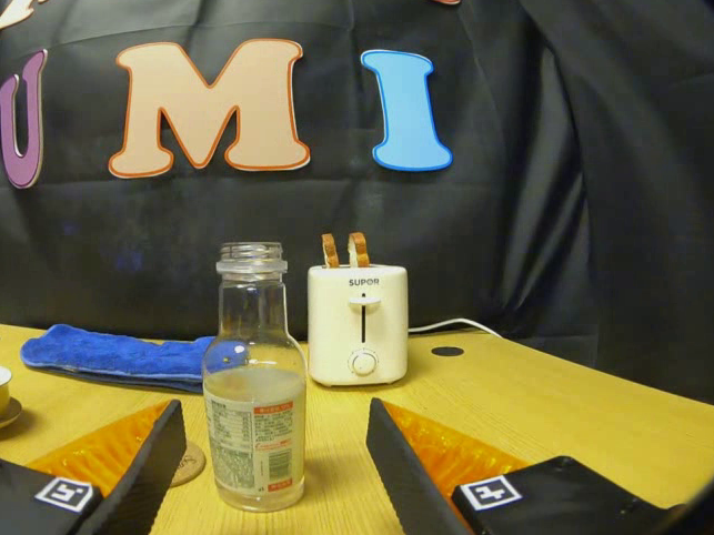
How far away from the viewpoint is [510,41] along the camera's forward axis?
73.1 cm

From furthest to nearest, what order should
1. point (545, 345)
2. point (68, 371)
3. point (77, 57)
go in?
point (545, 345) > point (77, 57) > point (68, 371)

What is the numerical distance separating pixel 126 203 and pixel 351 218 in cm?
45.4

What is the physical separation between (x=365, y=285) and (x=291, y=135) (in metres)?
0.390

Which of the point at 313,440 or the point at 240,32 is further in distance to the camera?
the point at 240,32

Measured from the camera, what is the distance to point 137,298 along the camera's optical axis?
0.610 metres

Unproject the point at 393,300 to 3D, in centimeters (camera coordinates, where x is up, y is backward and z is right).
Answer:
(-4.9, -46.5, 4.9)

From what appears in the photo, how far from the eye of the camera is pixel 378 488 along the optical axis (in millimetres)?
242

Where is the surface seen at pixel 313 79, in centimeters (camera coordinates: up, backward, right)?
(44.2, -63.8, -7.1)

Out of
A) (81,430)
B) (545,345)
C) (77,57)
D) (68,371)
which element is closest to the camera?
(81,430)

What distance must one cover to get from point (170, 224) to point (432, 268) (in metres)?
0.542

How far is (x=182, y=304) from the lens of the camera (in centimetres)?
63.9

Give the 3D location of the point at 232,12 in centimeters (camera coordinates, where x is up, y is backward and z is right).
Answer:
(66.1, -57.2, -24.2)

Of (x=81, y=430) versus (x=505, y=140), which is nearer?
(x=81, y=430)

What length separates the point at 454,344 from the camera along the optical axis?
70.2 cm

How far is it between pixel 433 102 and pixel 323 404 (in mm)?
713

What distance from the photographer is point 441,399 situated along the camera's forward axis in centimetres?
43.5

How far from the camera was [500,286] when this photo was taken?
787mm

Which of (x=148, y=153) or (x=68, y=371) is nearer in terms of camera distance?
(x=68, y=371)

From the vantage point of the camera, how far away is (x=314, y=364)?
1.591 feet

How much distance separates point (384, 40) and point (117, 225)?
76.2 cm

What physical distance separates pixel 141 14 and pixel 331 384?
0.961 metres

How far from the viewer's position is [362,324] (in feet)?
1.514
